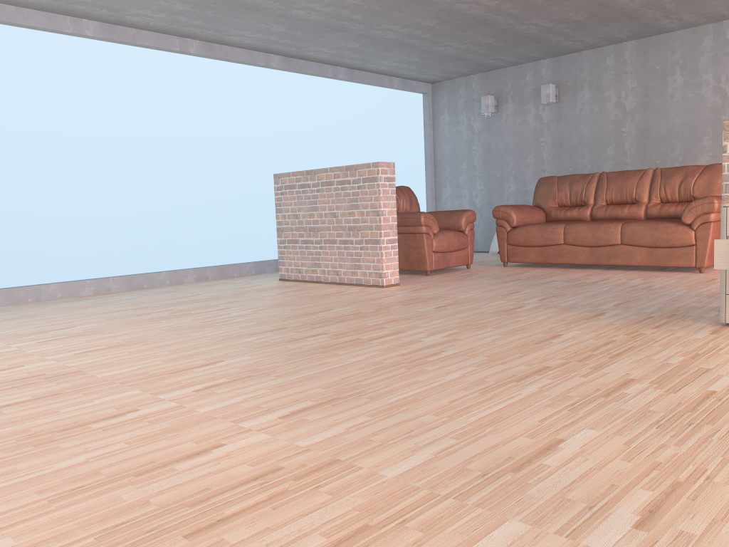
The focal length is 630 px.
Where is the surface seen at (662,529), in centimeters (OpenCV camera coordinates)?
(59, 50, 125)

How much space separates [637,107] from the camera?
728cm

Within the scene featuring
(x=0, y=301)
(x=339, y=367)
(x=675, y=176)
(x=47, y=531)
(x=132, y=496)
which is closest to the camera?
(x=47, y=531)

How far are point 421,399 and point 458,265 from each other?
4412 millimetres

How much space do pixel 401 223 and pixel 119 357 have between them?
360 cm

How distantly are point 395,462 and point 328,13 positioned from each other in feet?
16.6

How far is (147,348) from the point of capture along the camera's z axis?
3231 millimetres

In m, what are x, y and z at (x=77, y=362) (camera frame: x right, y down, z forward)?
(-1.35, 0.42, 2.97)

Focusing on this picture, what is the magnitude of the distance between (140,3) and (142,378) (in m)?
3.94

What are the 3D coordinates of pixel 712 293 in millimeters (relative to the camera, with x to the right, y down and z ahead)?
(2340, 136, 4239)

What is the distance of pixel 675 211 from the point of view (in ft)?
19.8

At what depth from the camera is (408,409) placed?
2.07 metres

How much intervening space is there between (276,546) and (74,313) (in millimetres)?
3892

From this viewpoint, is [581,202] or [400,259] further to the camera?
[581,202]

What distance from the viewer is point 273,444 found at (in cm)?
180

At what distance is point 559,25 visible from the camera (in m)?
6.52

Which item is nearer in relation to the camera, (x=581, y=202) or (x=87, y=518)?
(x=87, y=518)

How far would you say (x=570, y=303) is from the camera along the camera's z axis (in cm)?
411

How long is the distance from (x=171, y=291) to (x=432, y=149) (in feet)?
16.2

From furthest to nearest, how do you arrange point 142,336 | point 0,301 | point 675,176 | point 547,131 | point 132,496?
point 547,131, point 675,176, point 0,301, point 142,336, point 132,496

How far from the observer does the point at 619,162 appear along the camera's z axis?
7.50m

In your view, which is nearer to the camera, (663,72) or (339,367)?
(339,367)

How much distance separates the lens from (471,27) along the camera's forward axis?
644 centimetres
